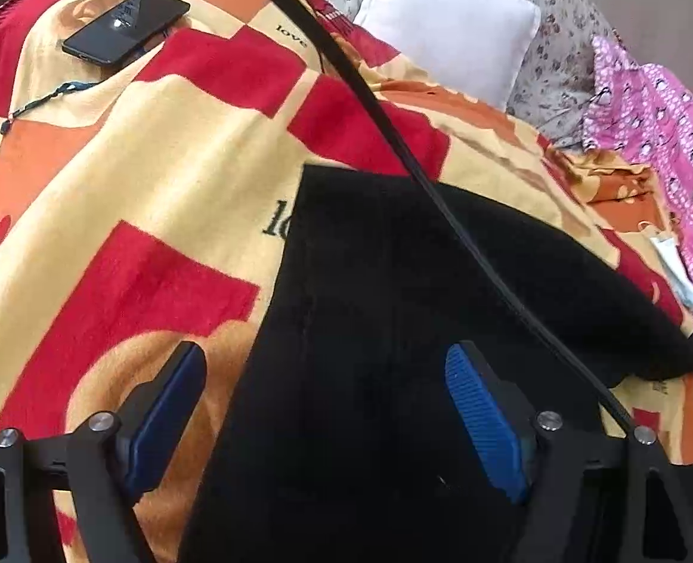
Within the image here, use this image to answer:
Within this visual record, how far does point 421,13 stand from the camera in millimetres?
565

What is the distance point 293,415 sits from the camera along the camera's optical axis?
145 millimetres

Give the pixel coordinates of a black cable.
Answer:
(345, 73)

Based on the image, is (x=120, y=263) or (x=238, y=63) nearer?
(x=120, y=263)

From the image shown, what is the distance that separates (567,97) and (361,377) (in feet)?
3.24

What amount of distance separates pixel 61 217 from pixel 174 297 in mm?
72

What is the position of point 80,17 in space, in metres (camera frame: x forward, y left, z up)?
(0.246, 0.296, 0.288)

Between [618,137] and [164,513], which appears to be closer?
[164,513]

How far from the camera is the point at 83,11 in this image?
0.25 metres

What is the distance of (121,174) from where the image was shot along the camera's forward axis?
0.537ft

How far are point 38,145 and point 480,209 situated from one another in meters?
0.38

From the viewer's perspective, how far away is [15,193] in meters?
0.21

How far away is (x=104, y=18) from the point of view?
0.829 feet

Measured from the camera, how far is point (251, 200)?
0.656ft

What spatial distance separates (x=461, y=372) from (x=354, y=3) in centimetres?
79.0

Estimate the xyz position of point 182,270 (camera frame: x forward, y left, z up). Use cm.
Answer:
(17.1, 8.2, 0.4)

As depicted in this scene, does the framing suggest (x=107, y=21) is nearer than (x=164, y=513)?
No

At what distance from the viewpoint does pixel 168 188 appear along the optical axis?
0.580 ft
